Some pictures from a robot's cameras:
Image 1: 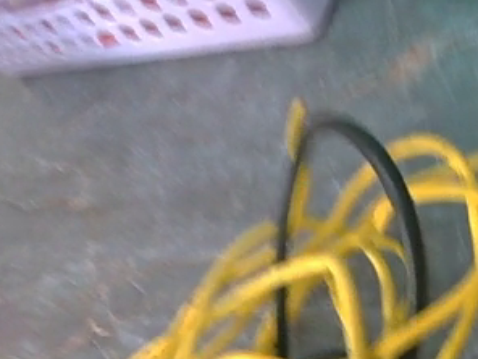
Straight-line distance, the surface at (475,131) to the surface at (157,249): 0.12 m.
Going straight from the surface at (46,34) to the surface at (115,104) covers 0.05 m.
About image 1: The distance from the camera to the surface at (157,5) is 0.25 m.
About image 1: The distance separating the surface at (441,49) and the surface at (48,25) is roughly 0.18 m.
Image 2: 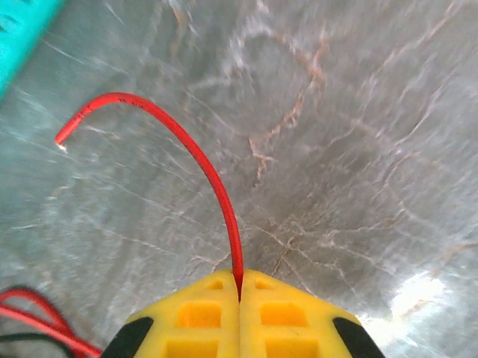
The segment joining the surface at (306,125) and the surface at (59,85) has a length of 0.09 m.
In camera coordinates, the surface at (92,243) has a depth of 0.12 m.
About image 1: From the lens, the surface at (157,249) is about 0.24 m away.
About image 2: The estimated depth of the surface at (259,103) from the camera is 0.09 m.
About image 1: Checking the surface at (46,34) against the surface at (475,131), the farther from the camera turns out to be the surface at (46,34).
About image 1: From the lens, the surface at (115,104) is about 0.31 m away.
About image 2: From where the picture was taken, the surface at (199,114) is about 0.10 m away.
